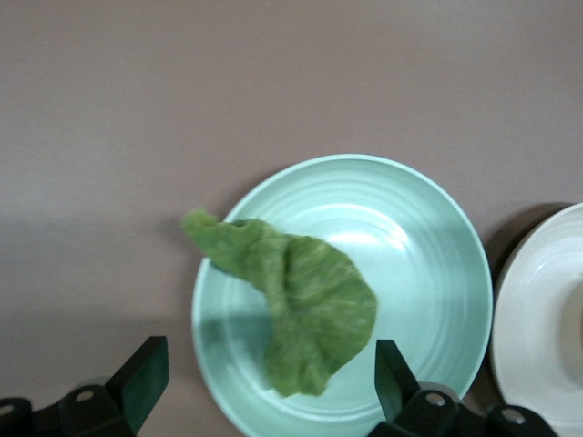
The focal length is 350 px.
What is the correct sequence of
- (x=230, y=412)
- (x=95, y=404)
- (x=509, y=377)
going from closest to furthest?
(x=95, y=404) < (x=230, y=412) < (x=509, y=377)

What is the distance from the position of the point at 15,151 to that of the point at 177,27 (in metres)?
0.126

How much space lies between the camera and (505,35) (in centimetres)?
27.1

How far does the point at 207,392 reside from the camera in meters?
0.232

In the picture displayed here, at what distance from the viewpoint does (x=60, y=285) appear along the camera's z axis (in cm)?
21.6

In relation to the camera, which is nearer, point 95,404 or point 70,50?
point 95,404

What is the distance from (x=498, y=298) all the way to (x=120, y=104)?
0.284 meters

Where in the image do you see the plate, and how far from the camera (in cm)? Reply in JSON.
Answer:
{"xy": [428, 236], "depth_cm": 24.1}

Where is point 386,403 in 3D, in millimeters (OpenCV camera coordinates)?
(34, 67, 130)

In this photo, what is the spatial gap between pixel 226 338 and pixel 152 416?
73 mm

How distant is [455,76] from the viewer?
26.3cm

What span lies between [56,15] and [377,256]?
25.4 centimetres

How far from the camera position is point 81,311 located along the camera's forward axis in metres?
0.218

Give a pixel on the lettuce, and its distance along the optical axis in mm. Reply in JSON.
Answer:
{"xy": [305, 305], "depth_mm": 225}

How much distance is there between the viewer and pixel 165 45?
8.95 inches

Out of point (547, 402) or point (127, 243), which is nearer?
point (127, 243)

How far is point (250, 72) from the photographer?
0.777 ft

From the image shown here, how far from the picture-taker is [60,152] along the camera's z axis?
0.216 m

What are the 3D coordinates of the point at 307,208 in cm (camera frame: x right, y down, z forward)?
(0.9, -0.9, 23.0)
